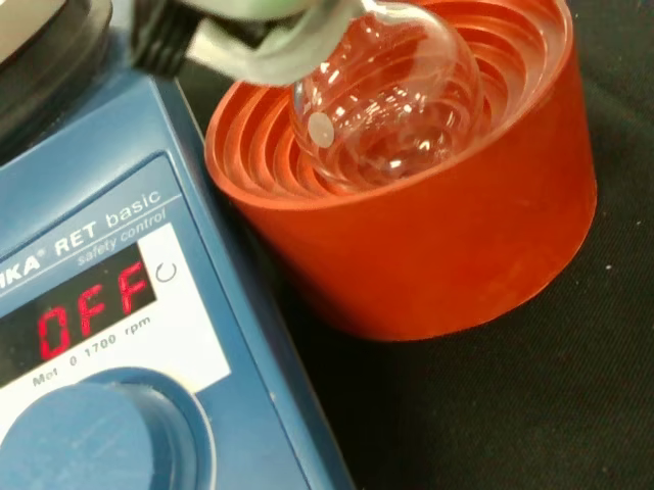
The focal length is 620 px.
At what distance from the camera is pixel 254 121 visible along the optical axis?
17.7 cm

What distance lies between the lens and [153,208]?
0.141 metres

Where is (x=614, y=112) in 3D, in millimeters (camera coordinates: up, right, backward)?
(39, 82, -183)

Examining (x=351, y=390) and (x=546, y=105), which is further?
(x=351, y=390)

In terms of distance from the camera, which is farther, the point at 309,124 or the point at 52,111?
the point at 52,111

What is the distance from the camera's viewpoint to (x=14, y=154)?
0.177 m

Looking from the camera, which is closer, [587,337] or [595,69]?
[587,337]

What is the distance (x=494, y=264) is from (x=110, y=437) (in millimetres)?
86

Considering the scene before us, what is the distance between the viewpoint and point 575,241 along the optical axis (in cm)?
15.3

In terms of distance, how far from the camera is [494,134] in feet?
0.399

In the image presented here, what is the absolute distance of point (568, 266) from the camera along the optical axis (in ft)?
0.503

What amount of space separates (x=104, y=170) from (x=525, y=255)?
10.1 centimetres

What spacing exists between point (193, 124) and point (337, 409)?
0.093 m

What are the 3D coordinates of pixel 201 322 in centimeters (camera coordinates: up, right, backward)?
(-1.5, -2.6, -12.5)

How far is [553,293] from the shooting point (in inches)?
5.91

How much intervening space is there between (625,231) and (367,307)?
6.6cm

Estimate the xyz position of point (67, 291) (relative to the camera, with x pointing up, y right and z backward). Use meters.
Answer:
(-0.010, -0.057, -0.138)

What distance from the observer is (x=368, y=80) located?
0.502 ft

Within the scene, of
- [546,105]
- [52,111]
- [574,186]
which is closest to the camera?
[546,105]

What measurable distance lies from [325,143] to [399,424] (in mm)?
71

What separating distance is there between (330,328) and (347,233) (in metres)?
0.046

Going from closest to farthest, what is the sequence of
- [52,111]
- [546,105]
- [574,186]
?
[546,105] < [574,186] < [52,111]

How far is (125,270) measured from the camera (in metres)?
0.136
